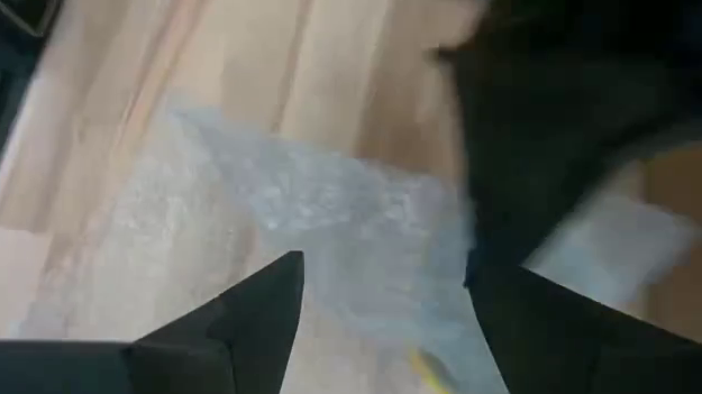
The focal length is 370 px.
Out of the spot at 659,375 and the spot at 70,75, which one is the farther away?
The spot at 70,75.
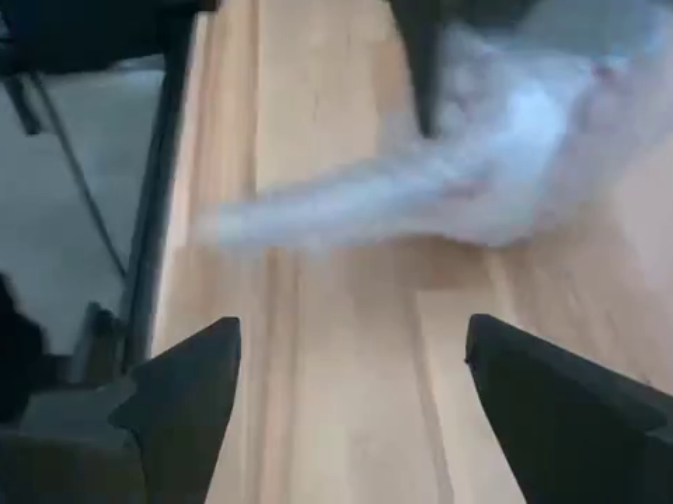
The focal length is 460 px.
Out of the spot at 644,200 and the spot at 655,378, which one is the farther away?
The spot at 644,200.
